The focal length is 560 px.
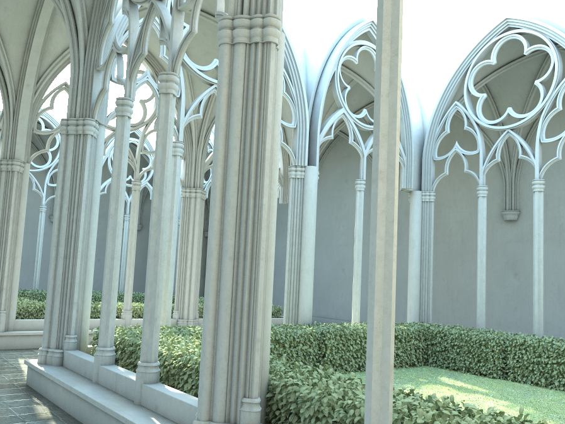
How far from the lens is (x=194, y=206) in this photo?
49.0 feet

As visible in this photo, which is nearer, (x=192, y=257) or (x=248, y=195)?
(x=248, y=195)

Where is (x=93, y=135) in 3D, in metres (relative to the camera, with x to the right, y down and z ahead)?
(-2.93, -1.17, 8.60)

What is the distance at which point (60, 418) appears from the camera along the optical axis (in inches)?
258

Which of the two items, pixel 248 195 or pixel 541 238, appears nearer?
pixel 248 195

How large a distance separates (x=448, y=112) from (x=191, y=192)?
685 cm

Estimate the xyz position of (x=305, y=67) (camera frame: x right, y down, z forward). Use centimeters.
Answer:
(51, -322, 1256)

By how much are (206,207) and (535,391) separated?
22.2m

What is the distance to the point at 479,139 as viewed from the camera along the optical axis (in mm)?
12816

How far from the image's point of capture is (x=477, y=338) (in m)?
11.1

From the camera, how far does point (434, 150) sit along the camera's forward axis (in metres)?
13.8

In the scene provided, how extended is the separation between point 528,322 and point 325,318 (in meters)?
8.21

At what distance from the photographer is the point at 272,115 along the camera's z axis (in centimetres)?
494

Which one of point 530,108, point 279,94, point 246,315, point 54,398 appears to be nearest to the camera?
point 246,315

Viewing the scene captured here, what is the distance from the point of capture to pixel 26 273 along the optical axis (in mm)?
24135

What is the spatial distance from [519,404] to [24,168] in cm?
1084

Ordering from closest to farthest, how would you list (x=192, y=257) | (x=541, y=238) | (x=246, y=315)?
(x=246, y=315)
(x=541, y=238)
(x=192, y=257)

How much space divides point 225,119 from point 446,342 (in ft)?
28.2

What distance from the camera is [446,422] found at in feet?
12.5

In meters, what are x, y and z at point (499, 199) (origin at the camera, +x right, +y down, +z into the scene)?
(6.49, -0.38, 16.87)

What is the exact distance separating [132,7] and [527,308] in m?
13.3

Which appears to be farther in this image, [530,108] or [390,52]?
[530,108]

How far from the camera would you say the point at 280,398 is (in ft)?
15.8
